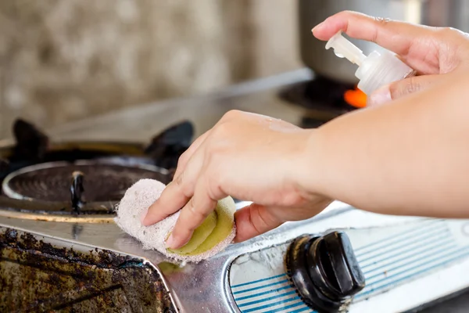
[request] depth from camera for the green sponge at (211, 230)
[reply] 29.0 in
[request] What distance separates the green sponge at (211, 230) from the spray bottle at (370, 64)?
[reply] 7.1 in
